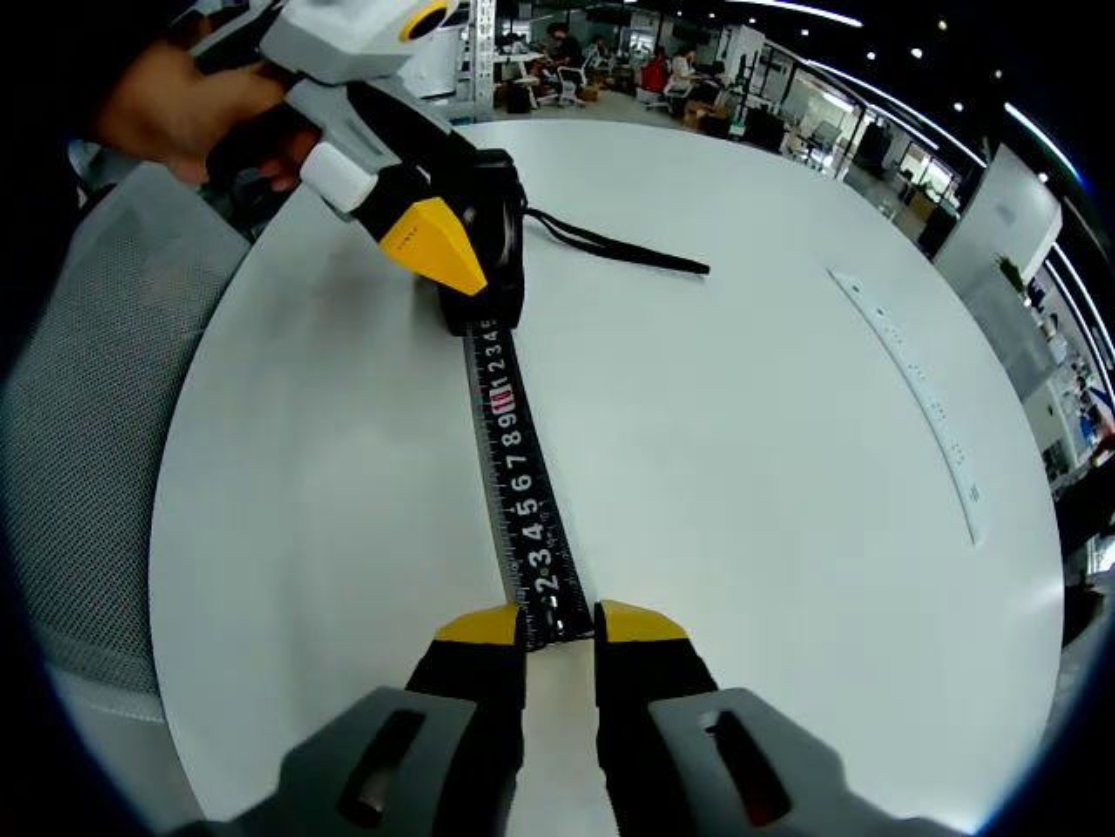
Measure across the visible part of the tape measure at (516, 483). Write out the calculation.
True span: about 2.5 cm
Edge pixels: (486, 492), (548, 475)
Span in the image = sqrt((548 - 486)^2 + (492 - 475)^2) = 64 px
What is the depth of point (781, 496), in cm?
15.4
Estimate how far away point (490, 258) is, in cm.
15.2
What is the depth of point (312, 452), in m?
0.15
